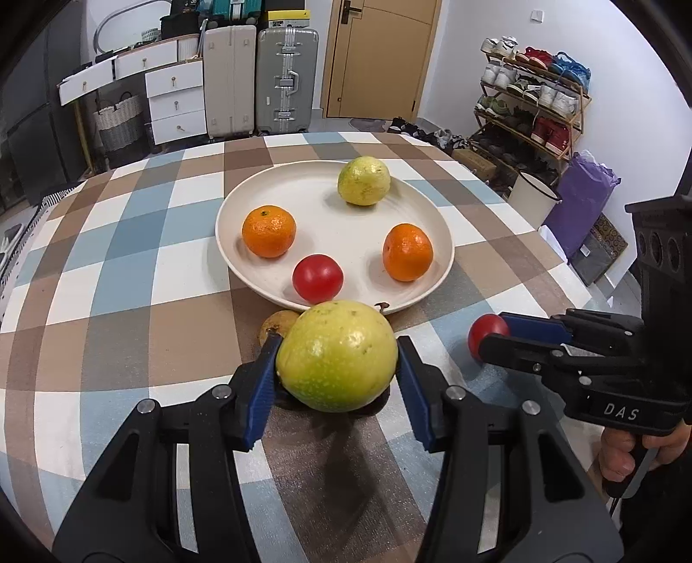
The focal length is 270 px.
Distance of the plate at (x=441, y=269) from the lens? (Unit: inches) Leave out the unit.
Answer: 8.7
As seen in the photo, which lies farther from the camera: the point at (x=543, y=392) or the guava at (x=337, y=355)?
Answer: point at (x=543, y=392)
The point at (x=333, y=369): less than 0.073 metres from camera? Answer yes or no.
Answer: no
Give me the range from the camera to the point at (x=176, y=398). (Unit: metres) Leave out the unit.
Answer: 0.142
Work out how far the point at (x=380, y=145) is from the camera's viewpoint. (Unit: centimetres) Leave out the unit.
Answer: 47.6
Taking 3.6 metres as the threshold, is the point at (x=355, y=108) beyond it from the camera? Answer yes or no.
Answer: no
